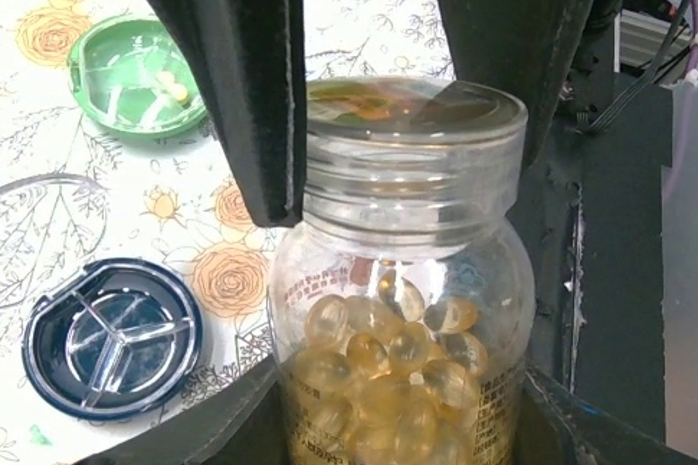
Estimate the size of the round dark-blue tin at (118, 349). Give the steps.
True span ~ 7.1 cm
Endpoints: (69, 281), (160, 405)
Span in the image = sqrt((160 - 69)**2 + (405 - 281)**2) = 154 px
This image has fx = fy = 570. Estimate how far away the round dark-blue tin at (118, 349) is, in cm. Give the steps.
Depth = focal length * true span / span in the image = 570 * 7.1 / 154 = 26.3 cm
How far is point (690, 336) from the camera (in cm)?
32.7
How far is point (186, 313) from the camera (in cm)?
25.8
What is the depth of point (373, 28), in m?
0.353
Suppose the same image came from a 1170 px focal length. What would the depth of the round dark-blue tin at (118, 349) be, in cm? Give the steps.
Depth = focal length * true span / span in the image = 1170 * 7.1 / 154 = 53.9 cm
